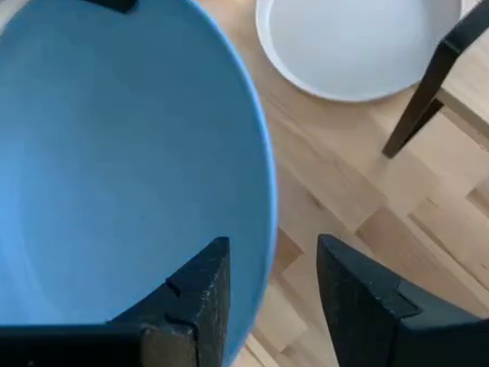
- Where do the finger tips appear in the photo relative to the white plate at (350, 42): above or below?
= below
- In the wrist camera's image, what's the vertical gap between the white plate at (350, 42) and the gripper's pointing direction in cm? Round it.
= 7 up
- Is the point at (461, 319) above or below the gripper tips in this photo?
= below
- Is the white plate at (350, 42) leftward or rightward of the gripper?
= right
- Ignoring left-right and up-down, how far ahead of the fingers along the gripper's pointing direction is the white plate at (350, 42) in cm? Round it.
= 28
